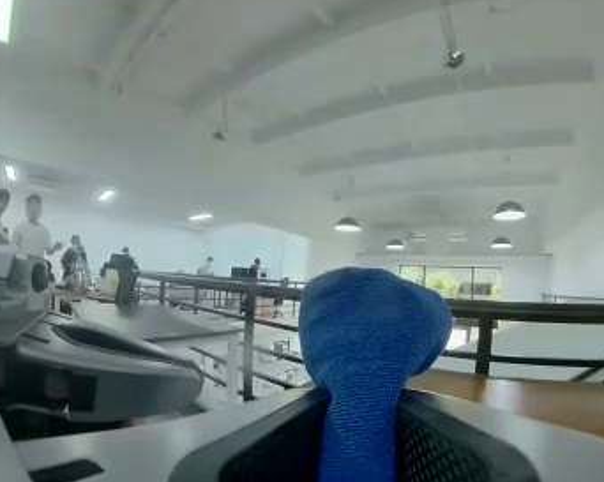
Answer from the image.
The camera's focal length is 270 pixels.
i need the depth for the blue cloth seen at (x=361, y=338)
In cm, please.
roughly 9.9 centimetres
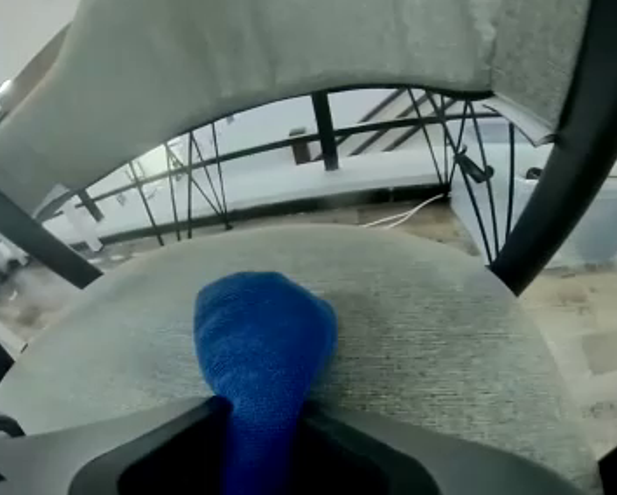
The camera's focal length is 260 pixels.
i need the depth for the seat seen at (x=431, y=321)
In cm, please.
roughly 13.1 centimetres
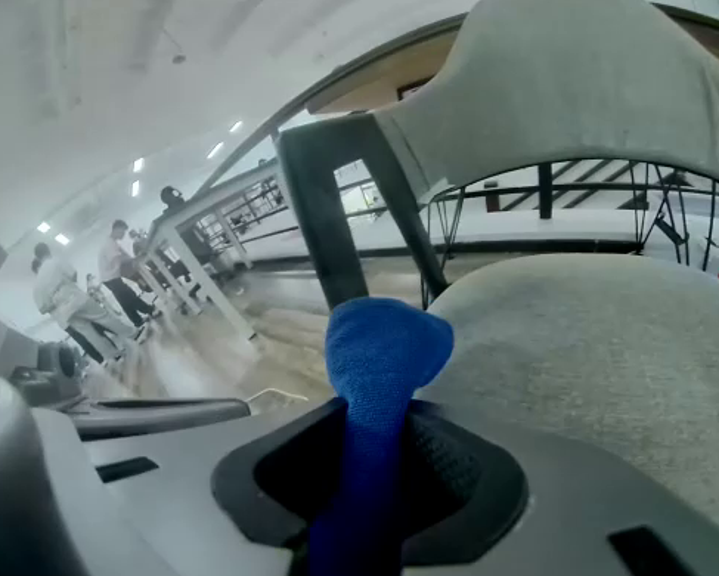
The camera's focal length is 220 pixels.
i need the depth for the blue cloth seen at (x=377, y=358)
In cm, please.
roughly 10.3 centimetres
